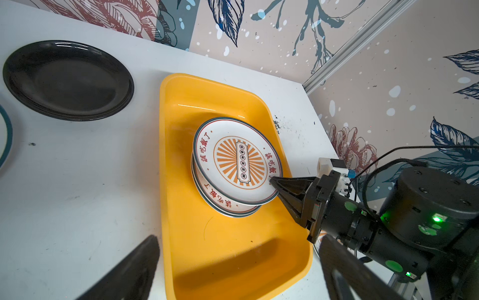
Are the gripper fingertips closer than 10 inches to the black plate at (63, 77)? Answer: no
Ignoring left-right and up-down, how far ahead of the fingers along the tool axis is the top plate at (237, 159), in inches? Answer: About 8.4 inches along the axis.
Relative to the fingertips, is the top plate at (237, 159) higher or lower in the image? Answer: In the image, the top plate at (237, 159) appears higher than the fingertips.
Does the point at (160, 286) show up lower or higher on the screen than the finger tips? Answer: The point at (160, 286) is lower in the picture.
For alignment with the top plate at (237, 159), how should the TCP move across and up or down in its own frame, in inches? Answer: To line the gripper up with the top plate at (237, 159) in its own frame, it should move 0.1 inches to the left and 3.1 inches down.
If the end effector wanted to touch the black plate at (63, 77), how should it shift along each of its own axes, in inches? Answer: Go 11.2 inches to the left, 2.3 inches up and 9.0 inches forward.
